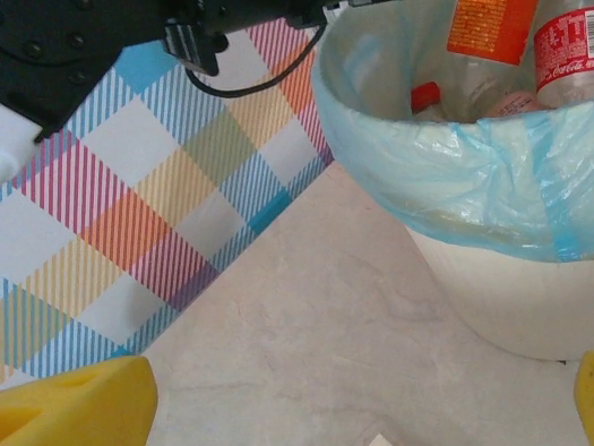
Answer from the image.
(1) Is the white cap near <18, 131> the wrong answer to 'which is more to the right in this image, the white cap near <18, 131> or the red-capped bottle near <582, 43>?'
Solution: yes
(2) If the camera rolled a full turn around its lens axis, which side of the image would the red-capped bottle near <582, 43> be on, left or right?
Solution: right
